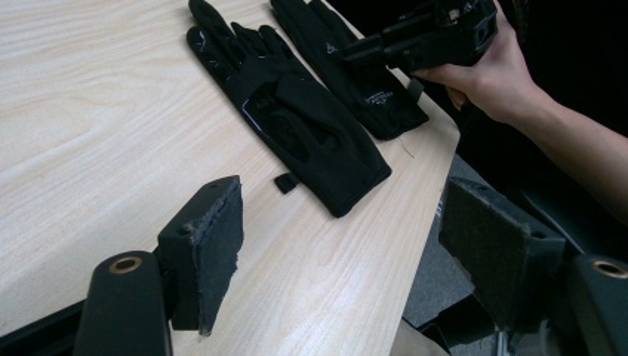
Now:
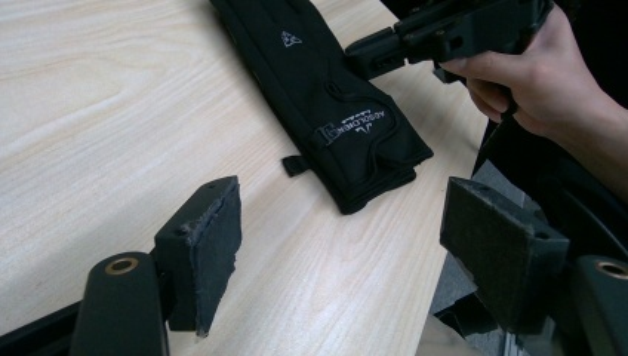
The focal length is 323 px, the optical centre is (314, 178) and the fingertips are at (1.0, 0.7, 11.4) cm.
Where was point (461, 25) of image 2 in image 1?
[421, 49]
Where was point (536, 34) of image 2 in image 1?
[486, 51]
